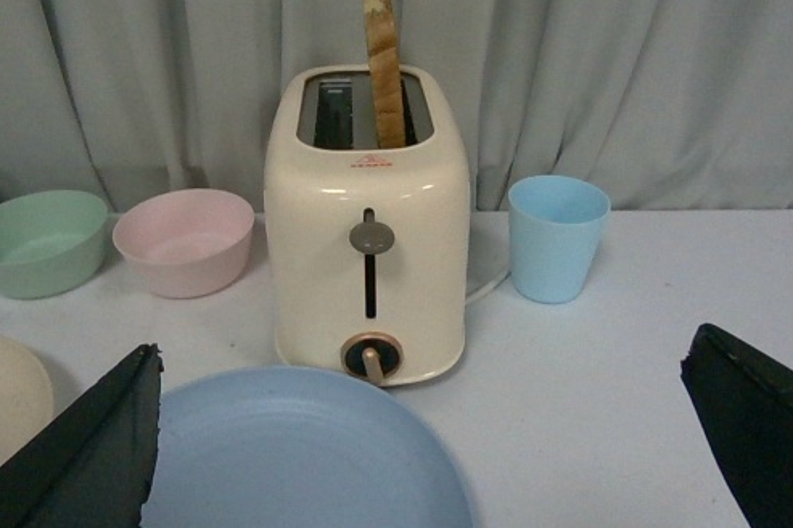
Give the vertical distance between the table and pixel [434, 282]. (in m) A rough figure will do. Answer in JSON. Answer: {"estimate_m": 0.09}
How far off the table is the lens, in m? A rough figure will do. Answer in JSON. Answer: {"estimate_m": 0.34}
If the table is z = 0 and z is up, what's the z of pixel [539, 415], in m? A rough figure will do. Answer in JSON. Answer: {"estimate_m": 0.00}
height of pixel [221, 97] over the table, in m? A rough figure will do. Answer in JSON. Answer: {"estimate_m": 0.13}
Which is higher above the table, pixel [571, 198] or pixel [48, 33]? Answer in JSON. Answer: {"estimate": "pixel [48, 33]"}
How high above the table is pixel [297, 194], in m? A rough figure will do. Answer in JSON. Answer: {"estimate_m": 0.15}
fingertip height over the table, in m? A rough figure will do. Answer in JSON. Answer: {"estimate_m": 0.26}
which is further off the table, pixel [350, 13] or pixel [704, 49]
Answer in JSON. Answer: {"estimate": "pixel [350, 13]"}
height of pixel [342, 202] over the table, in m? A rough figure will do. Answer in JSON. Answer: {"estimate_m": 0.15}
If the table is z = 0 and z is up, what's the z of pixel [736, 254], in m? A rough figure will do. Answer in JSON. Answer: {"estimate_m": 0.00}
